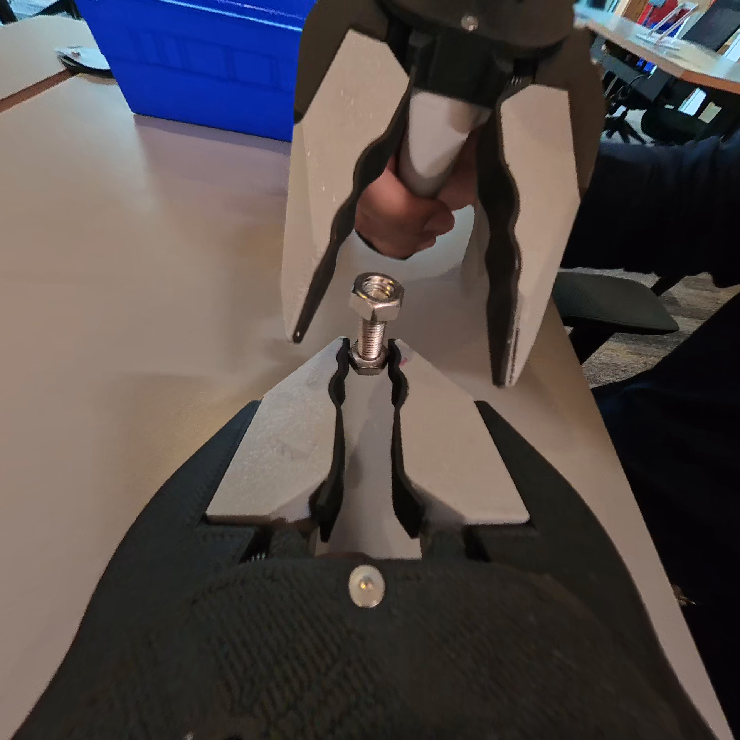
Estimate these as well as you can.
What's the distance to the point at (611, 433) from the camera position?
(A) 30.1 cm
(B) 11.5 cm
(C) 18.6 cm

A

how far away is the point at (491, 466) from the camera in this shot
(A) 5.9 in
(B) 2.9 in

B

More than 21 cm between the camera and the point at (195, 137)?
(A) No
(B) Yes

B

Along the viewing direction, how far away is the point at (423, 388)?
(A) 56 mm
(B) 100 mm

B

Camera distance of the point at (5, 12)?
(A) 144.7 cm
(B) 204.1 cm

B

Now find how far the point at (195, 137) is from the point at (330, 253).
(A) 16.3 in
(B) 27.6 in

A

